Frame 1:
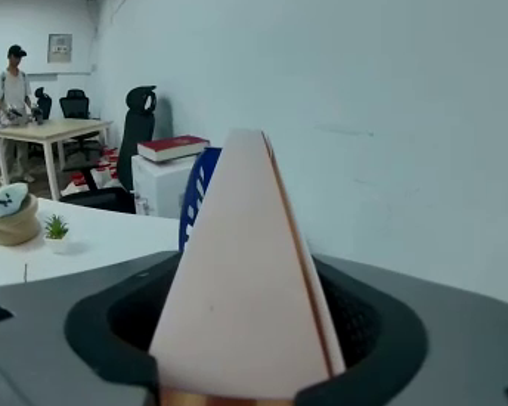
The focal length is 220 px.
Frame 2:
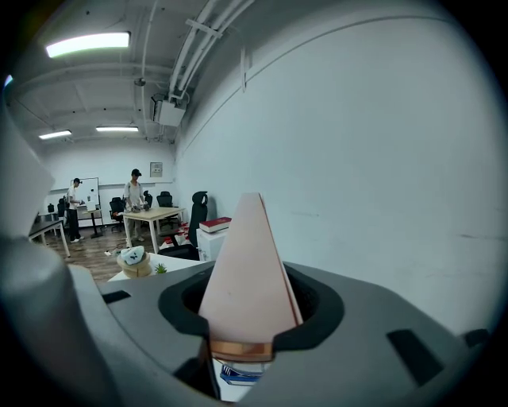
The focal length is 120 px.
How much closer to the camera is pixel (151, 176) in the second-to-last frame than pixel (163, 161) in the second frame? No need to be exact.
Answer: 315 cm
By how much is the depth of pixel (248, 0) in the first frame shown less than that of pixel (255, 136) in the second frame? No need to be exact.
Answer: 22 cm
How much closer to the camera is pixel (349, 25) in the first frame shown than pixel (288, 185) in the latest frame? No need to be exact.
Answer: 23 cm
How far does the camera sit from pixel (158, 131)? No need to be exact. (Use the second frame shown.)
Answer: about 316 cm
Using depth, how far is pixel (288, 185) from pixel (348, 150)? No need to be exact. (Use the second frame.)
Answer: about 34 cm
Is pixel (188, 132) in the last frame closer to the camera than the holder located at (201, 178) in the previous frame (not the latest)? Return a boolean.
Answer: false
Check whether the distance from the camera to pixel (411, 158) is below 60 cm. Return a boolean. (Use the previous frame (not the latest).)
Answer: true
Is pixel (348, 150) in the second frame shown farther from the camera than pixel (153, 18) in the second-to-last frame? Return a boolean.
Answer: false
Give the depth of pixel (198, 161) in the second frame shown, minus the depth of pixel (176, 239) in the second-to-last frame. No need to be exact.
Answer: 118 cm
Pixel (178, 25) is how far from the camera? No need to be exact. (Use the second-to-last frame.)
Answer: about 93 cm
